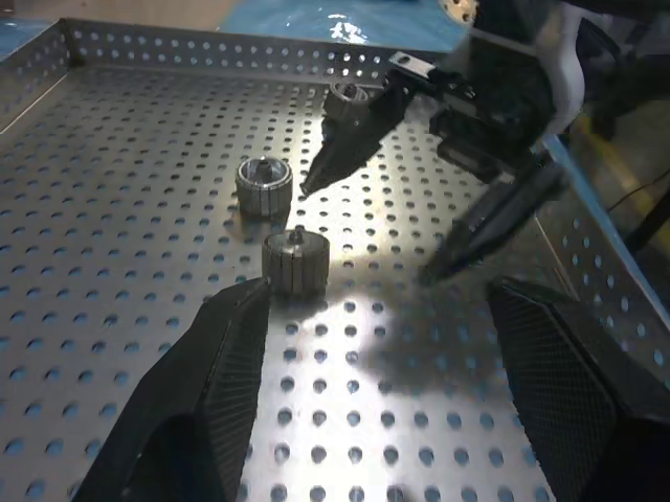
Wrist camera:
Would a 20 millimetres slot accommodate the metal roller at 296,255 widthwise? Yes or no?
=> no
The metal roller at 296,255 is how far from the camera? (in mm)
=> roughly 199 millimetres
